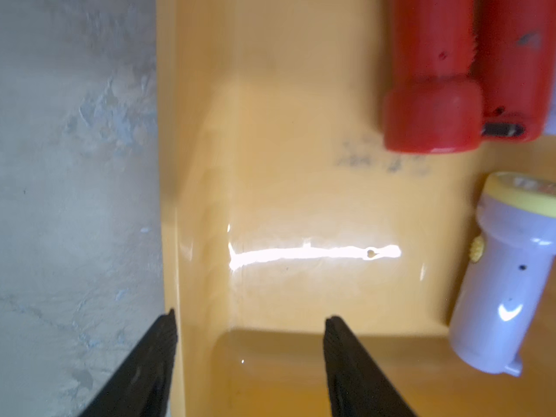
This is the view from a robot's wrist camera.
Question: What is the depth value of the yellow tray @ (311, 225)? Answer in cm. Answer in JSON.
Answer: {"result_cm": 19.6}

Question: If the jaws kept going straight ahead, would they pass within 2 cm of the yellow tray? Answer in JSON.
Answer: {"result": false}

